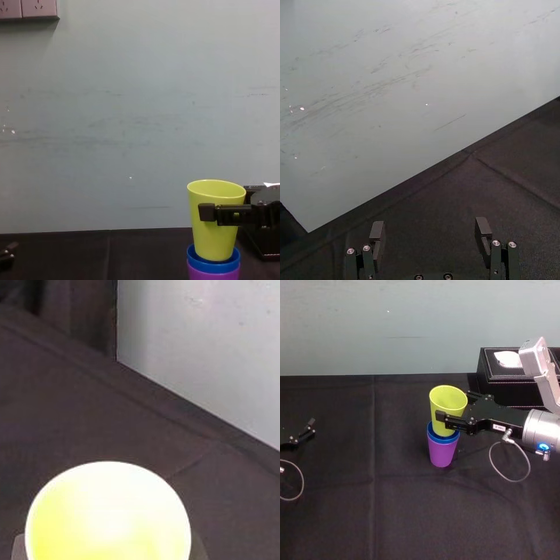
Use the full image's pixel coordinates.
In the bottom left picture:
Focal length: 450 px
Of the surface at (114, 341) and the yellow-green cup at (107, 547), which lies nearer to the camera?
The yellow-green cup at (107, 547)
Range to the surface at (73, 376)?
61.5 cm
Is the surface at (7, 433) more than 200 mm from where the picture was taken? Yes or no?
Yes
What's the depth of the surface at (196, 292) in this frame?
85.4 cm
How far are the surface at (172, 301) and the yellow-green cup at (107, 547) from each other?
78.9 cm
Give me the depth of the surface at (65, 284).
90.4 cm
